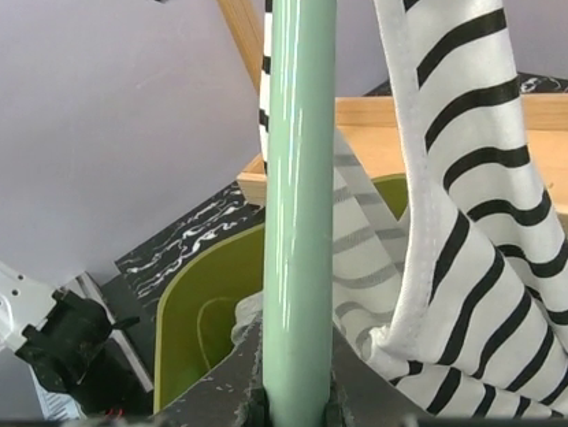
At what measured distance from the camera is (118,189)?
2.850ft

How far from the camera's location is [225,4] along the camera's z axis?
75.0cm

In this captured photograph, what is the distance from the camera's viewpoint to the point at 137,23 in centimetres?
80.8

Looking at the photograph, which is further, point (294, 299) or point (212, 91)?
point (212, 91)

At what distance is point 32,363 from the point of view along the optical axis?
1.762ft

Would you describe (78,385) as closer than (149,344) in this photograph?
Yes

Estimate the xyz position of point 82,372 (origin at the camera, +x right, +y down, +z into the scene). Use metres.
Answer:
(-0.209, 0.166, 0.551)

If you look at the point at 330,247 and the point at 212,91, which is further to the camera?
the point at 212,91

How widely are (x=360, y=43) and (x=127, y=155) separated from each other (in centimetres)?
47.3

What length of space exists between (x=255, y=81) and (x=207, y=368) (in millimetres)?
474

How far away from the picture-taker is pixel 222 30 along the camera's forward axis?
0.875 meters

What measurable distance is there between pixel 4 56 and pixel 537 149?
715 mm

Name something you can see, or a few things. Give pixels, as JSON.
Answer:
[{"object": "mint-green curved hanger", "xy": [300, 126]}]

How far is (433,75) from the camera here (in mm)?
152

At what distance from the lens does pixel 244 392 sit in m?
0.088

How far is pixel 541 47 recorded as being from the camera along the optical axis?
2.731ft

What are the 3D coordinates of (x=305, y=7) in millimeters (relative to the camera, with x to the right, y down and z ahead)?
(4, -34, 92)

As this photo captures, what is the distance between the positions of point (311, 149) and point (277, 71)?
1.5cm
